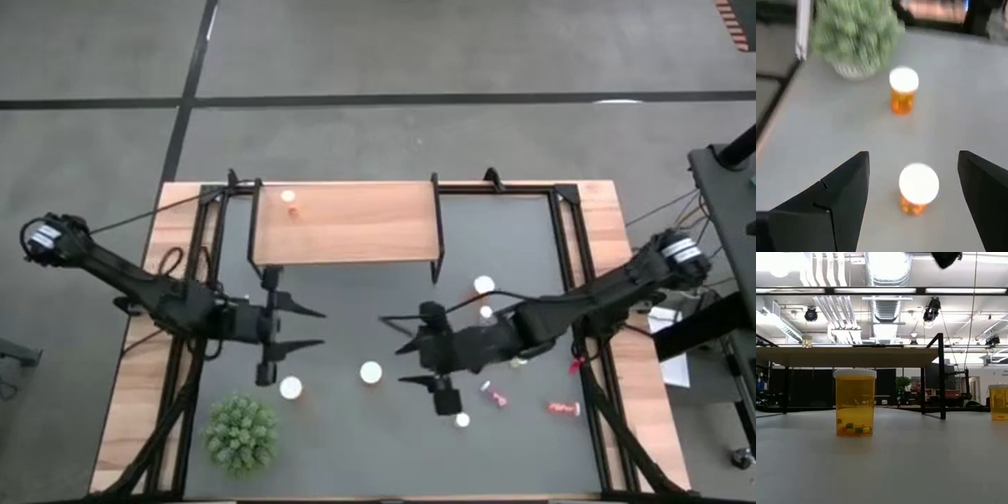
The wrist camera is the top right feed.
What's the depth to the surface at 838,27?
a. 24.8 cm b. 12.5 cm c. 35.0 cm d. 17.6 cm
c. 35.0 cm
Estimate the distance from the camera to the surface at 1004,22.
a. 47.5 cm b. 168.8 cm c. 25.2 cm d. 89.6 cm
a. 47.5 cm
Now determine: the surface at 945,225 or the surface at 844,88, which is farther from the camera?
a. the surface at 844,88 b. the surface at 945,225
a. the surface at 844,88
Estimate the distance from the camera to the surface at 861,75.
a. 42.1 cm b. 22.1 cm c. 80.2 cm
a. 42.1 cm
